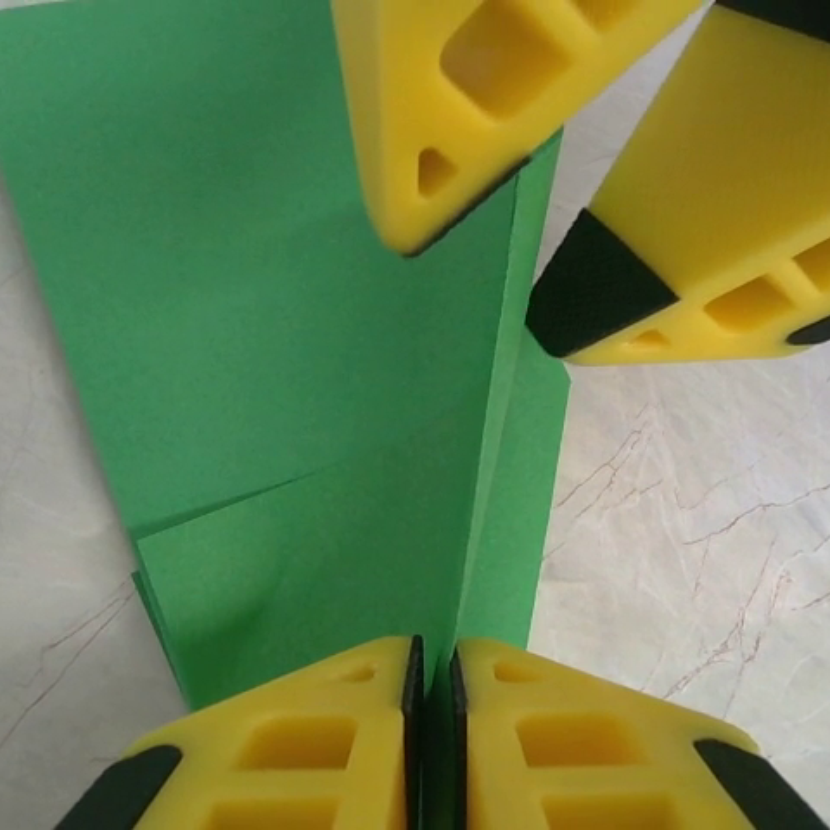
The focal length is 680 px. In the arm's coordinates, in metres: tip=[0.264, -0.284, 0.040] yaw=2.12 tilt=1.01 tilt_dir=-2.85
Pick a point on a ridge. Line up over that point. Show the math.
Ridge: at (483, 502)
Going straight down, the gripper lands at: (435, 674)
Offset right in the image: about 0.018 m
Offset up in the image: about 0.035 m
Image right, in the arm's axes = (cos(yaw), sin(yaw)) = (cos(2.12), sin(2.12)) = (-0.522, 0.853)
Image up, in the arm's axes = (-sin(yaw), cos(yaw)) = (-0.853, -0.522)
Move = offset right * image right + offset up * image up = 0.018 * (-0.522, 0.853) + 0.035 * (-0.853, -0.522) = (-0.039, -0.003) m
Goal = tip + move = (0.264, -0.284) + (-0.039, -0.003) = (0.225, -0.287) m
Length of the move = sqrt((-0.039)^2 + (-0.003)^2) = 0.039 m
Lined up to begin with (within 0.02 m)? 0.039 >= 0.02, so no
